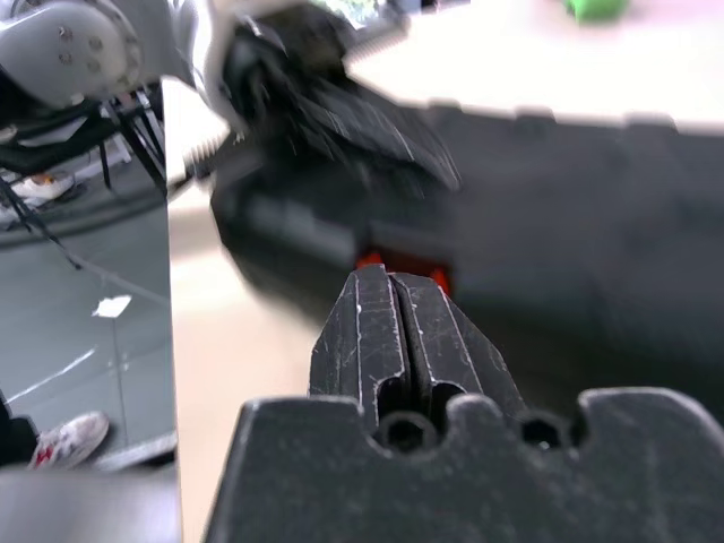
[INFO] depth order the spot at pixel column 558, row 246 vs the spot at pixel column 172, row 140 - farther: The spot at pixel column 172, row 140
[INFO] the spot at pixel column 341, row 161-the spot at pixel column 149, row 57 closer to camera: The spot at pixel column 341, row 161
[INFO] shallower of the spot at pixel column 182, row 251 and the spot at pixel column 22, row 87: The spot at pixel column 22, row 87
